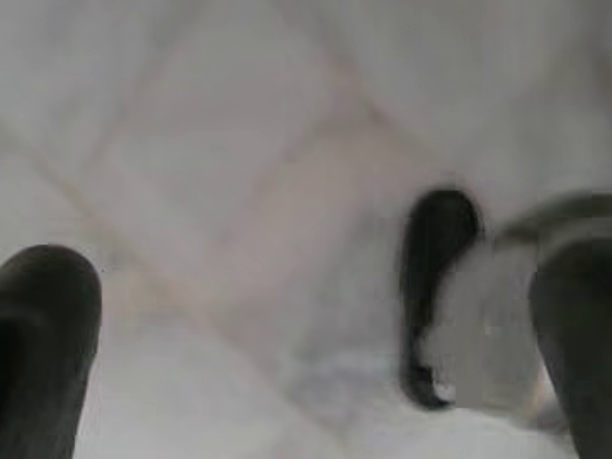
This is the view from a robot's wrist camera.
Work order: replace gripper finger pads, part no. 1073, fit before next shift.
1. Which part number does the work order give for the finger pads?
Part no. 1073
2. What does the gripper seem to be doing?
It seems to be reaching for or handling the greyish object with a black part.
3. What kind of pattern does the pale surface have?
Cloudy grey marbling with tile lines
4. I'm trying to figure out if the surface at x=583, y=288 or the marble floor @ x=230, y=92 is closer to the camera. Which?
Should be the surface at x=583, y=288.
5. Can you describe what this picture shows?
A blurry view of a pale, marble-like tiled surface, with dark gripper fingers at the lower left and right edges and a greyish, see-through-looking object with a black part near the right one.
